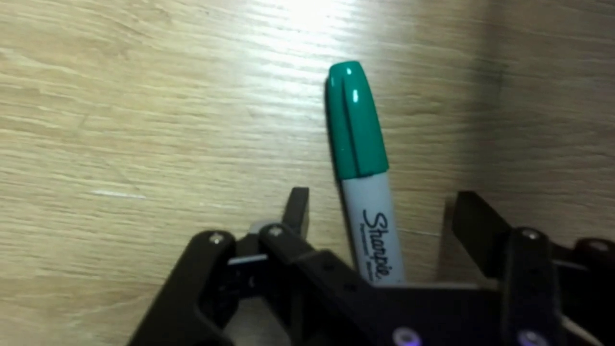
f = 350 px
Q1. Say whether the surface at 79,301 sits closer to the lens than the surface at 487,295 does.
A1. no

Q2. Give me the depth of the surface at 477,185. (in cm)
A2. 17.5

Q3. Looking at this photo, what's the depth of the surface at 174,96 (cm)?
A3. 16.2

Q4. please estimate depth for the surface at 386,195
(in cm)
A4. 15.8

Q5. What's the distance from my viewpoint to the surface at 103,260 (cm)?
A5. 15.9

